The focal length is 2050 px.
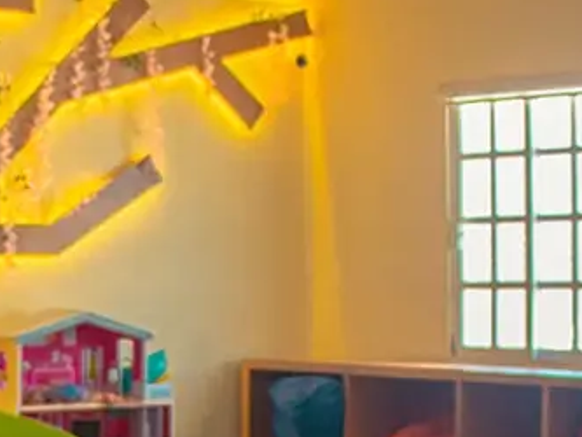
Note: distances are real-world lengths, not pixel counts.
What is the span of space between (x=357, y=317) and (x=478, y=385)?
136 cm

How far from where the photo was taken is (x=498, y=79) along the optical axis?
386 inches

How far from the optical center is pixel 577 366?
9.66 meters

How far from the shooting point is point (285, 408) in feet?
32.9

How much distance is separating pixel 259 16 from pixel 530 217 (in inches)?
69.4

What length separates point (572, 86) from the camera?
9534mm

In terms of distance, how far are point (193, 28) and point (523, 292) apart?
2101 mm

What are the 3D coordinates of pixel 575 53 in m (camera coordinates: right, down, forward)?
(1.30, -0.76, 9.51)

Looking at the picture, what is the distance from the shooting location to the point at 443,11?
396 inches

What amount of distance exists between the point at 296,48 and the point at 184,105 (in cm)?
75

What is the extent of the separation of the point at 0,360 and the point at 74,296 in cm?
67

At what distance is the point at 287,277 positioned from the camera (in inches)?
422

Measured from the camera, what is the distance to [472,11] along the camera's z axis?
9.93 meters

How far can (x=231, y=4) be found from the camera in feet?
34.2

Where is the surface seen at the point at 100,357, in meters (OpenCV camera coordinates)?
(-0.89, 0.65, 9.55)

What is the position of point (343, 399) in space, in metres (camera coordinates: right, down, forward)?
(0.25, 0.87, 9.88)

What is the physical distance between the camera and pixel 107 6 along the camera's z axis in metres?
9.96

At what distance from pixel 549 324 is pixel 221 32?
2.20 m
